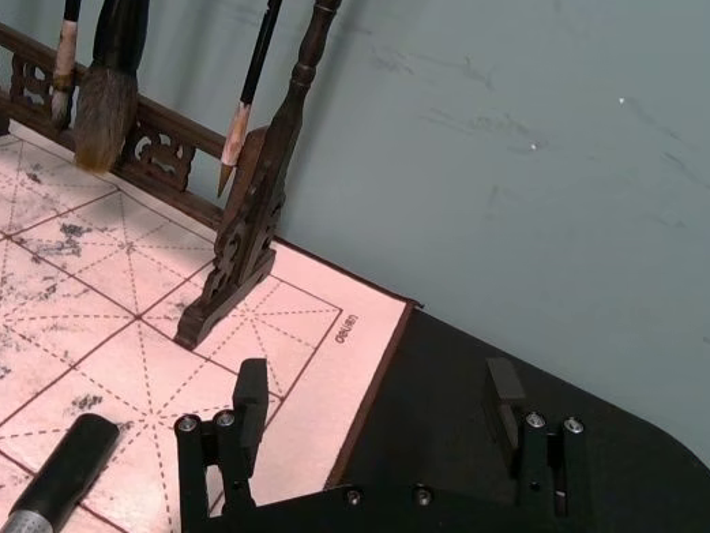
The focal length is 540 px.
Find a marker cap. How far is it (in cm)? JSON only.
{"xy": [62, 479], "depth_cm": 21.0}
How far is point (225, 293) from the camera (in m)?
0.326
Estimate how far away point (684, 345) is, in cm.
39.4
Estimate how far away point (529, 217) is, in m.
0.394
